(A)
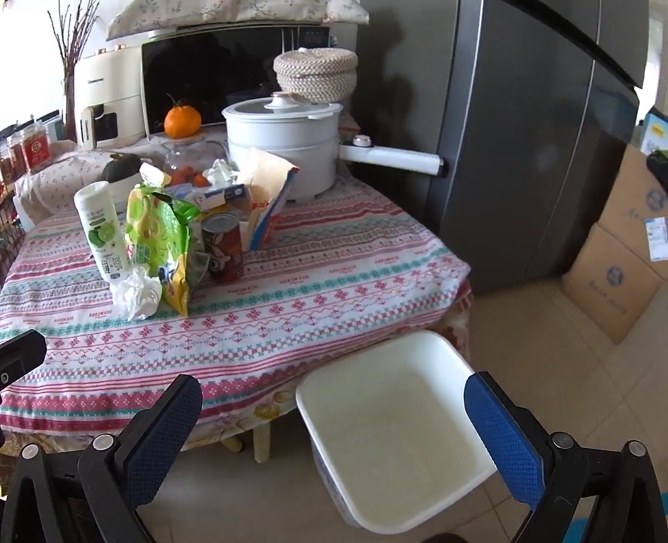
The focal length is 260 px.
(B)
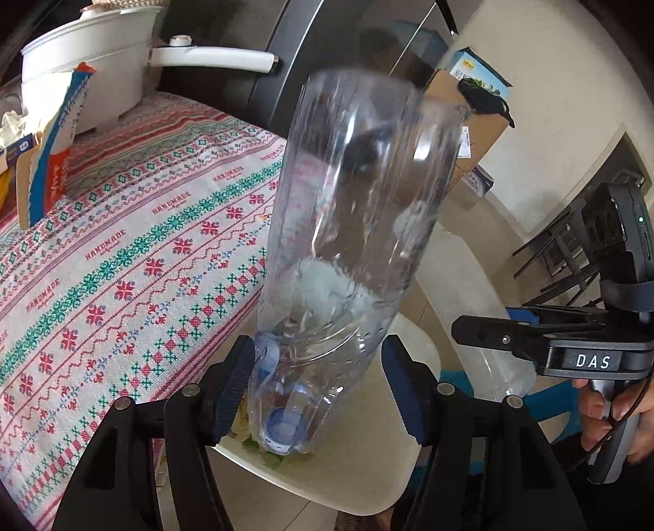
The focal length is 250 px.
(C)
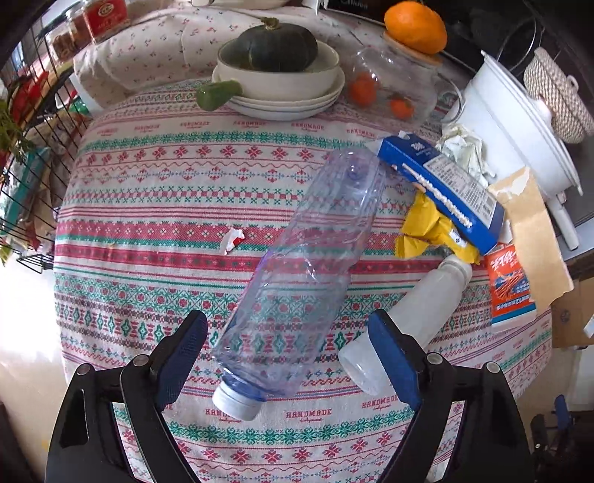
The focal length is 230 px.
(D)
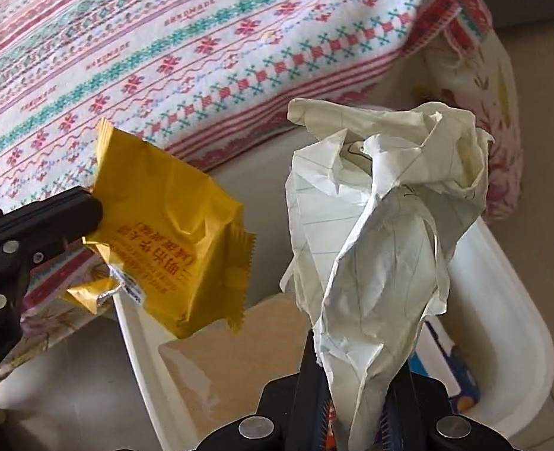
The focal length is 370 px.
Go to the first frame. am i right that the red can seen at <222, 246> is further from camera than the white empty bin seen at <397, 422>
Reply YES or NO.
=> NO.
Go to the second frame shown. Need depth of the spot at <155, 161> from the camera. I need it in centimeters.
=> 19.6 cm.
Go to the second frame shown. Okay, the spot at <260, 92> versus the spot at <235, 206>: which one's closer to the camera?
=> The spot at <235, 206>.
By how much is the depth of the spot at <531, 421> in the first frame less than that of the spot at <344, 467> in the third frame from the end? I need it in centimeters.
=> 9.2 cm.
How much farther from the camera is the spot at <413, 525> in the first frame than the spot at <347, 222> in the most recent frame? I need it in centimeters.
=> 11.0 cm.
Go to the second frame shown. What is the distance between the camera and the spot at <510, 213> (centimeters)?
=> 186.7 cm.
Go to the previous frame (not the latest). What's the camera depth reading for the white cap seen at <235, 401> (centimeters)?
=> 12.1 cm.
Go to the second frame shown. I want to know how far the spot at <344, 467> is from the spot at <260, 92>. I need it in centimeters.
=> 52.8 cm.
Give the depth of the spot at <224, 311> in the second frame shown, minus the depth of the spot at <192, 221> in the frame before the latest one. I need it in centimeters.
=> -4.1 cm.
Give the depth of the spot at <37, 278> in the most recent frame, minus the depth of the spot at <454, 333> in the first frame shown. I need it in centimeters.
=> -19.5 cm.
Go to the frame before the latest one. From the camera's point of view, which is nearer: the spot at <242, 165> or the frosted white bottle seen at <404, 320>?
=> The frosted white bottle seen at <404, 320>.
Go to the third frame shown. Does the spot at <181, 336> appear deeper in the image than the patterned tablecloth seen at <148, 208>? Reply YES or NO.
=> NO.
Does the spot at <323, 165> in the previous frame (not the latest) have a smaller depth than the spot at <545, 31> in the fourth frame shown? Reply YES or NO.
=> YES.
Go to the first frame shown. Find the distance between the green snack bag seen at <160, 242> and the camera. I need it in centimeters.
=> 31.9 cm.
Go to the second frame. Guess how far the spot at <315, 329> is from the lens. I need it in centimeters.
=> 9.8 cm.
